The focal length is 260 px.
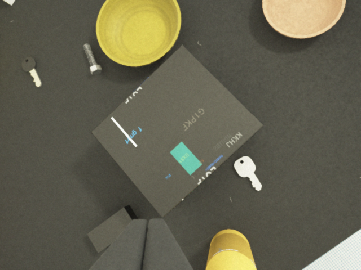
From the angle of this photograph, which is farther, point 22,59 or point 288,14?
point 22,59

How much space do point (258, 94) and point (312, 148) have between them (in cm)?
8.1

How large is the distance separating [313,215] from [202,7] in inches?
10.35

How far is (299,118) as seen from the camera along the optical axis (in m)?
0.283

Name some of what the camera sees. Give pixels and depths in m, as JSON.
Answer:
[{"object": "key", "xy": [247, 170], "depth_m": 0.284}, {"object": "bolt", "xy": [92, 60], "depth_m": 0.322}, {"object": "bowl", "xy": [138, 30], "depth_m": 0.322}, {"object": "box", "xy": [175, 131], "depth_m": 0.237}, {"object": "block", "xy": [111, 228], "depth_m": 0.289}]

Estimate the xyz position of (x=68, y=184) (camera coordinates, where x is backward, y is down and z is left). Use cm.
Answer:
(-32.1, 6.1, 13.6)

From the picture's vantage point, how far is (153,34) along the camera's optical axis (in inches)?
12.51

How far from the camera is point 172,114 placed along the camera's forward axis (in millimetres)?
239

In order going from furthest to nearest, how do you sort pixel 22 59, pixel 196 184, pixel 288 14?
pixel 22 59, pixel 288 14, pixel 196 184

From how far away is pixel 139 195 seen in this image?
304 mm

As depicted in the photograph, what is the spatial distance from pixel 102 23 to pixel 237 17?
15.8 centimetres

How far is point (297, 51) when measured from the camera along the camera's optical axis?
0.955 ft

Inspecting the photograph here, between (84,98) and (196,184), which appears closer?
(196,184)

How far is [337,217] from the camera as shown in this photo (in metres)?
0.268

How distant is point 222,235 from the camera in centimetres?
26.4

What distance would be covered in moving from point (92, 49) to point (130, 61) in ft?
0.202

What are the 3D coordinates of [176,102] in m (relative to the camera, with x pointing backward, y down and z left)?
(-0.240, -0.030, 0.003)

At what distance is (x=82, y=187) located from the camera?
1.041 ft
